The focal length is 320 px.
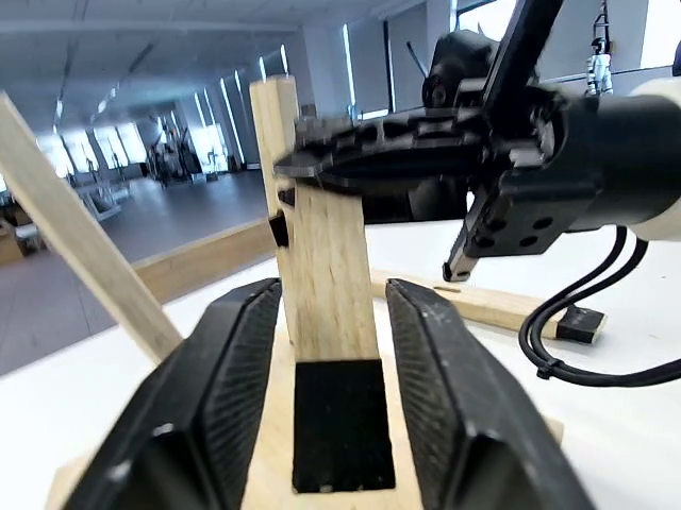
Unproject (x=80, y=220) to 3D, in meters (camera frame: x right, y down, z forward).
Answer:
(-0.130, -0.026, 0.161)

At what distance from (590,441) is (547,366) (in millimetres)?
88

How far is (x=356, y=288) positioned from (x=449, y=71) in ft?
0.354

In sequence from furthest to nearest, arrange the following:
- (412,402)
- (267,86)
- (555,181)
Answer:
(267,86) > (555,181) > (412,402)

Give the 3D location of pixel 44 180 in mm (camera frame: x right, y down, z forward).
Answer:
(-140, -44, 151)

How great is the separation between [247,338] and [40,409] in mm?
366

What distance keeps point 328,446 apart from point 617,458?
204 millimetres

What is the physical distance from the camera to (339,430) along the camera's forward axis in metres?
0.090

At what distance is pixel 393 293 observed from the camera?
0.310ft

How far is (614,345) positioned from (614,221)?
0.207 m

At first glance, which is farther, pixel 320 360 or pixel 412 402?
pixel 320 360

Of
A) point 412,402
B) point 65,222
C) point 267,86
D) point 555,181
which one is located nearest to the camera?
point 412,402

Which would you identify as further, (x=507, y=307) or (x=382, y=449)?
(x=507, y=307)

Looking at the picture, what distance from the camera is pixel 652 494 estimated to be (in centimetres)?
16.8

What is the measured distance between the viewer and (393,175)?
10.9 cm

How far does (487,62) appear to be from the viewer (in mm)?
133

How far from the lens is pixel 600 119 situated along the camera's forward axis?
10.0 cm

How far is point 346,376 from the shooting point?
9.9cm

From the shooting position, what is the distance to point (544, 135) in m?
0.103

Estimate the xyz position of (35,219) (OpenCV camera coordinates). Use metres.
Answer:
(-0.147, -0.026, 0.155)

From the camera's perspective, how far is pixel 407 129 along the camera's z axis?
0.110 m

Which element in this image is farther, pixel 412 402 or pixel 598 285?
pixel 598 285

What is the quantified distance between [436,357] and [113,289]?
0.177m
